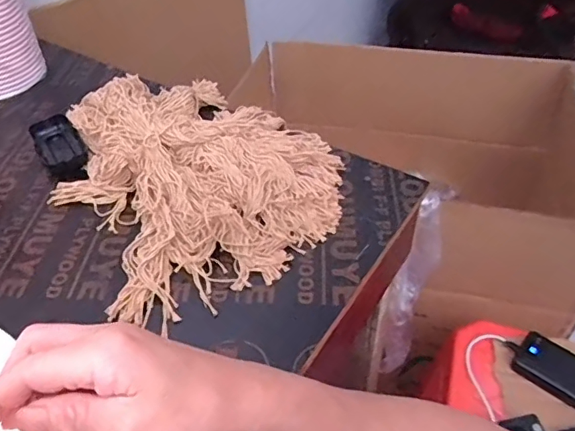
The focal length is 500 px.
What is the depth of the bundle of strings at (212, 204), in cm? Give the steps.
Opposite edges: (49, 196), (342, 196)
True span ≈ 35.0 cm
Apparent span = 342 − 49 = 293 px
Distance = focal length × true span ÷ apparent span = 500 × 35.0 ÷ 293 = 59.7 cm
